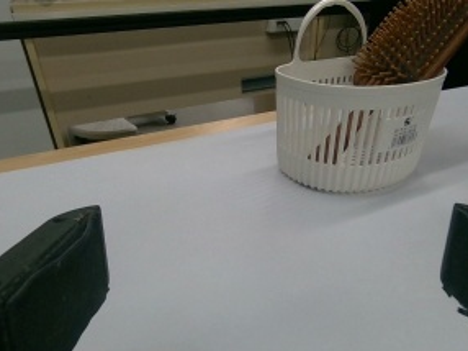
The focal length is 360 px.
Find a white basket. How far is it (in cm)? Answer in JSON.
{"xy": [352, 128], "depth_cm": 29.1}
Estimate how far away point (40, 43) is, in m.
1.178
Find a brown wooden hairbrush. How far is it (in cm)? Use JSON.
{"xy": [418, 38], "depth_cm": 33.1}
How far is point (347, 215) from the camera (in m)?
0.301
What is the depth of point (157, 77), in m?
1.413
